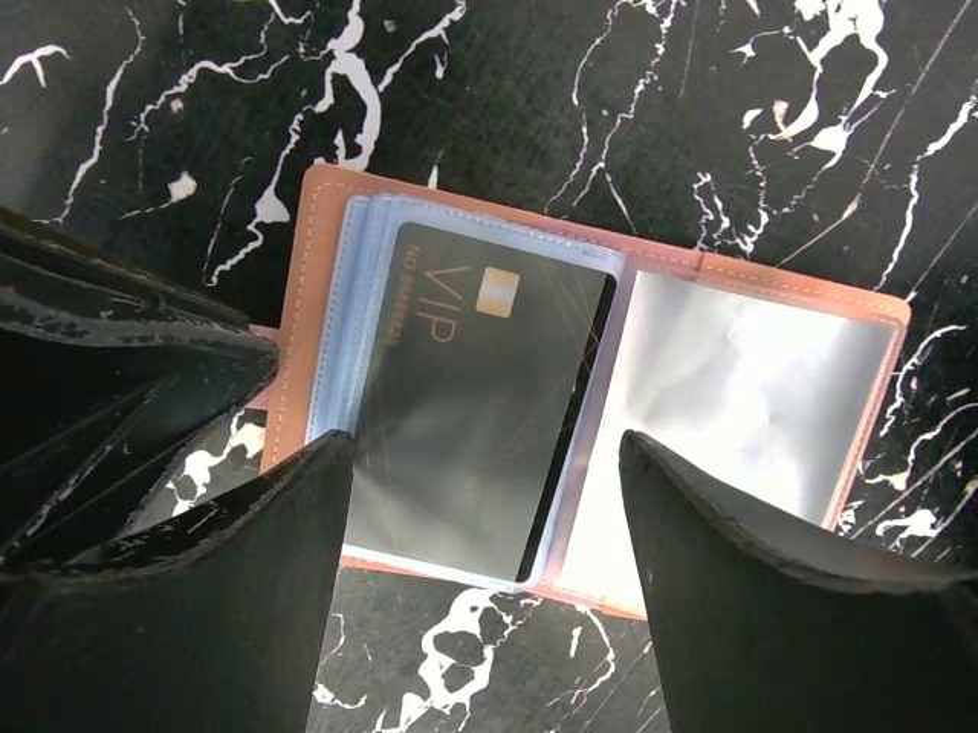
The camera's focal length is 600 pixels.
1. What's the approach distance from the fingertips to the dark card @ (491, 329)?
A: 0.1in
B: 0.2in
C: 0.4in
D: 0.8in
D
